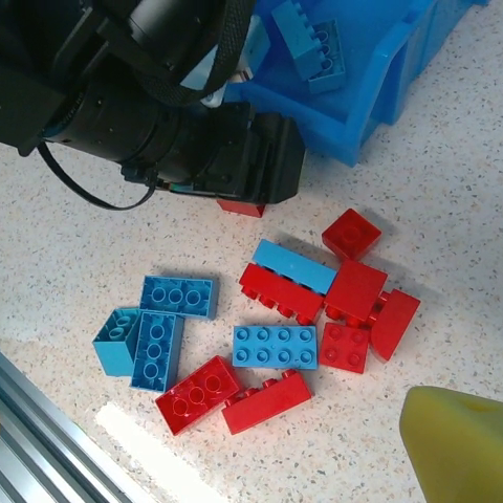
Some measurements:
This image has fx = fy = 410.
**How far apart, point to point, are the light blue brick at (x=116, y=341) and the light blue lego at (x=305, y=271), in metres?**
0.162m

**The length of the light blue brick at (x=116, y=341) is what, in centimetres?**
6.0cm

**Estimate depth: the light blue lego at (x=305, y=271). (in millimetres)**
310mm

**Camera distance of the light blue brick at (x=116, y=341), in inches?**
13.4in

